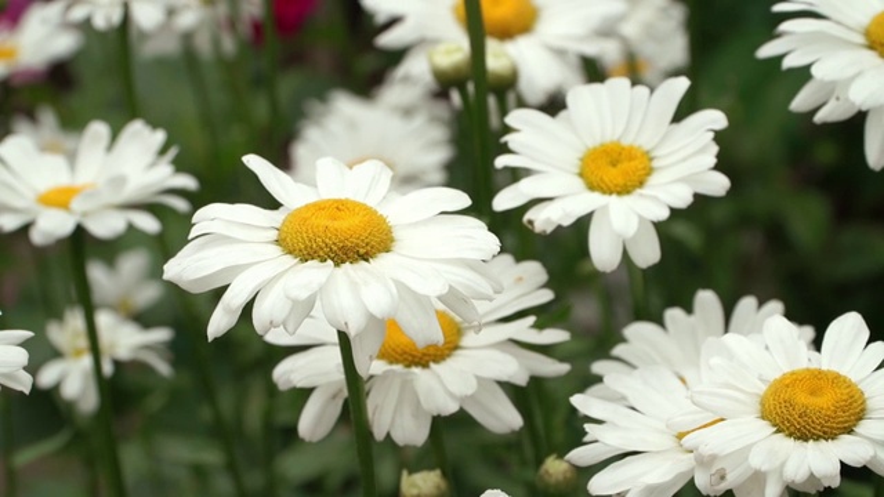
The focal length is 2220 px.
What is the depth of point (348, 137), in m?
0.825
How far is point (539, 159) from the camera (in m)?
0.549
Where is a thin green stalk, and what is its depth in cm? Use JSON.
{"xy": [127, 68], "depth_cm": 64.9}
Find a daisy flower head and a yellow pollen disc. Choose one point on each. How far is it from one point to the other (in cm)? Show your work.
Daisy flower head: at (340, 254), depth ≈ 48.3 cm
Yellow pollen disc: at (334, 232), depth ≈ 48.6 cm
Gap across the image ≈ 0.5 cm
Depth gap = 48.6 - 48.3 = 0.3 cm
Total distance = √(gap across the image² + depth gap²) = √(0.5² + 0.3²) = 0.6 cm
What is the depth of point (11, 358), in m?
0.478
